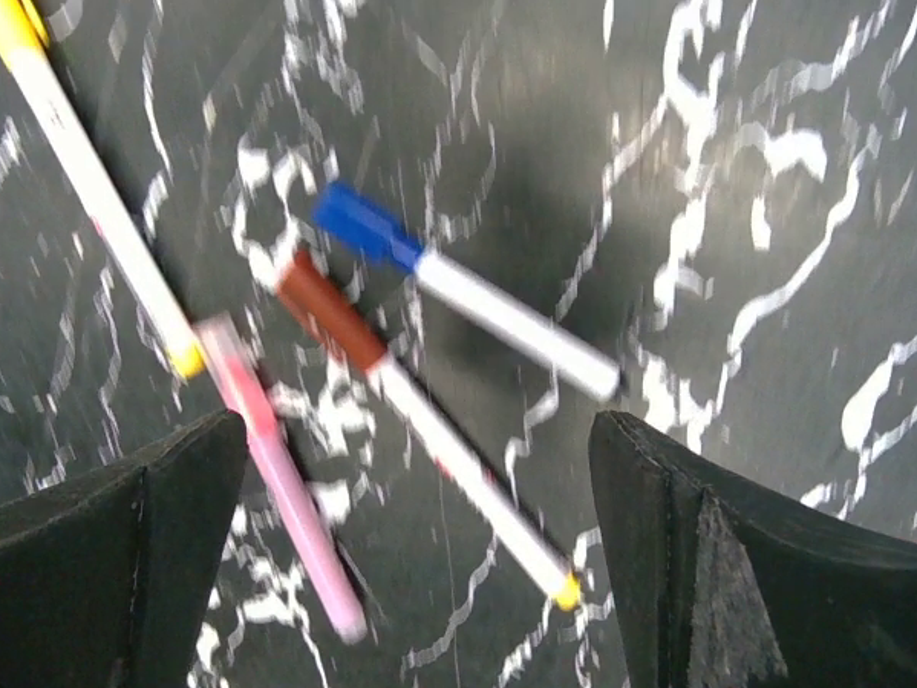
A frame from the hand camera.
(1) Tearing strips off a print of this image starting at its top, which of the blue cap at pixel x=349, y=216 or the pink pen at pixel x=228, y=359 is torn away first?
Solution: The blue cap
(2) Which side of the pink pen at pixel x=228, y=359 would you tap to send it away from the middle of the picture, left or right?
Solution: Right
